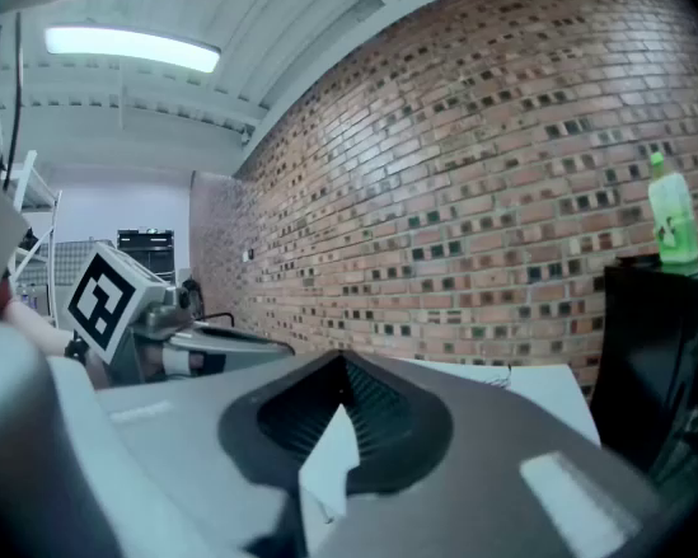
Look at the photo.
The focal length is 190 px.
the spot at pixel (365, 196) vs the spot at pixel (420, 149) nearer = spot at pixel (420, 149)
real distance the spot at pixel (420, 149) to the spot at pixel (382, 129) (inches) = 8.9
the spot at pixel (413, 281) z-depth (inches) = 28.2
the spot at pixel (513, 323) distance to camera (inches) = 19.9
